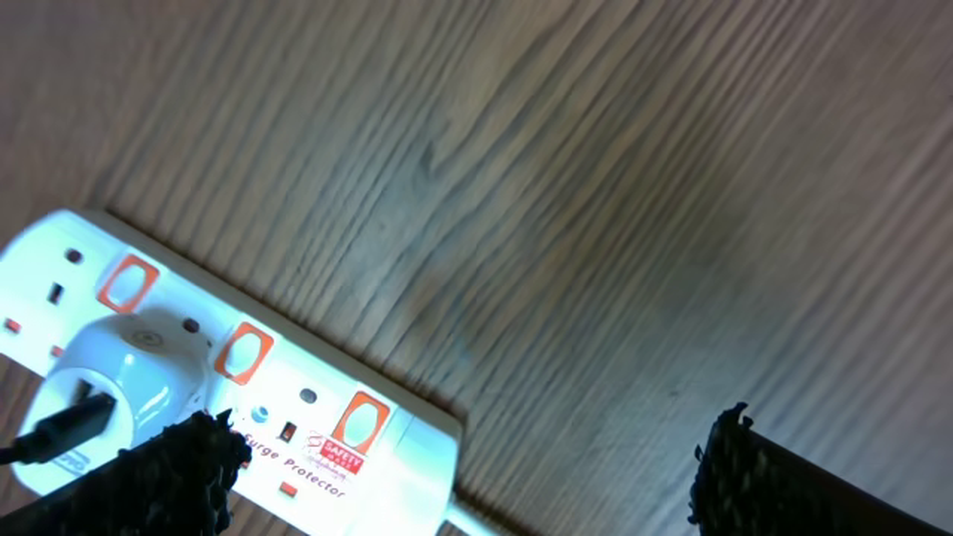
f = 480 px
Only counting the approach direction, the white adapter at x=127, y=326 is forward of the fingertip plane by 7.2 centimeters.
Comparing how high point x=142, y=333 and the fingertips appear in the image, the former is higher.
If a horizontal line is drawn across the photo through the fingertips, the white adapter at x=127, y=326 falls above it.
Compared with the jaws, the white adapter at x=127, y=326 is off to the left.
